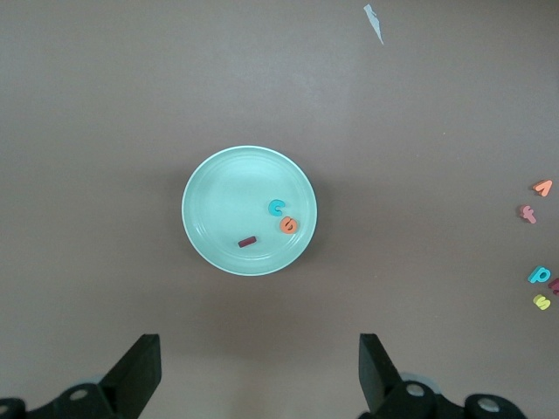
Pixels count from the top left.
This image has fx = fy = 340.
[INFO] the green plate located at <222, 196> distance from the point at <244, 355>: 0.285 m
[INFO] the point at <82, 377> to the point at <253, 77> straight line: 0.586 m
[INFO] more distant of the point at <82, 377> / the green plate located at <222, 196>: the point at <82, 377>
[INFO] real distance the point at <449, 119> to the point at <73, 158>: 0.556 m
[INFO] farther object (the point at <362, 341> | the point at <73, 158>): the point at <73, 158>
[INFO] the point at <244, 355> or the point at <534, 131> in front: the point at <534, 131>
